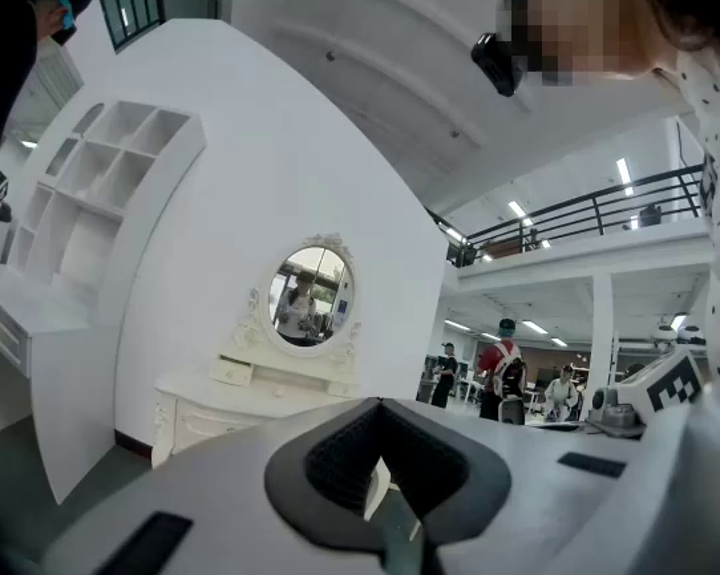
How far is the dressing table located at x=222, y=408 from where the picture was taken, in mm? 508mm
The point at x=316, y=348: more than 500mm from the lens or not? Yes
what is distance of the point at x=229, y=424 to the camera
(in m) 0.491m
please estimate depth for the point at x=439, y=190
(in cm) 478.4cm
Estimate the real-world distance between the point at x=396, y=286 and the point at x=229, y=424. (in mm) 1139mm
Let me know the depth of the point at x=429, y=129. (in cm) 373.0cm
